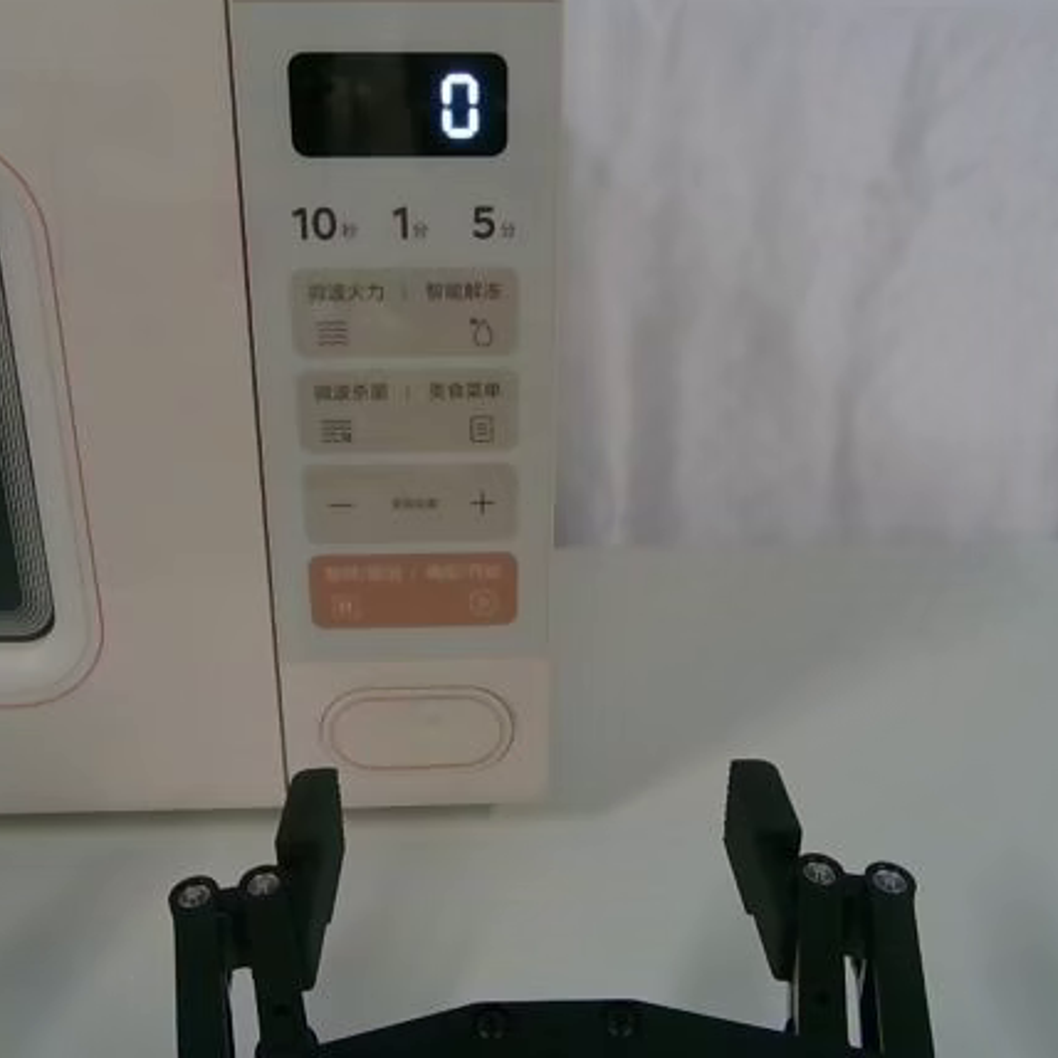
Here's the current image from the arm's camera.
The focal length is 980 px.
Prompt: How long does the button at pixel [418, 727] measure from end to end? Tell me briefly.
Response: The object referred to as the button at pixel [418, 727] is roughly 5.7 centimetres long.

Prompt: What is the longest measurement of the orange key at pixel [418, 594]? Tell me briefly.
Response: The longest side of the orange key at pixel [418, 594] is approximately 5.9 centimetres.

